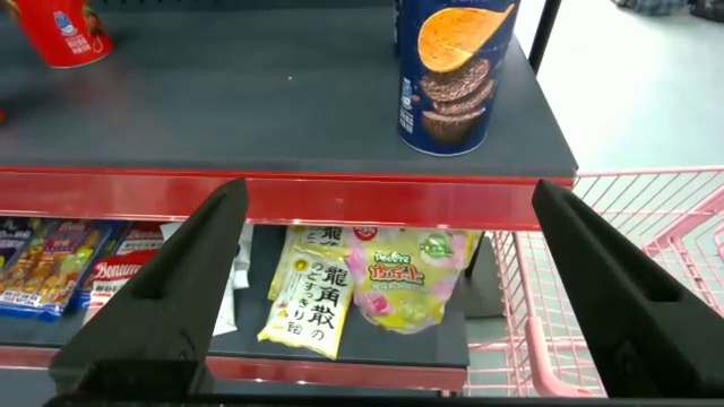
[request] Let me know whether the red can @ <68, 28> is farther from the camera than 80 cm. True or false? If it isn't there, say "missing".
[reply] false
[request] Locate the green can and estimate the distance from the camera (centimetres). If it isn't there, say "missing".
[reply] missing
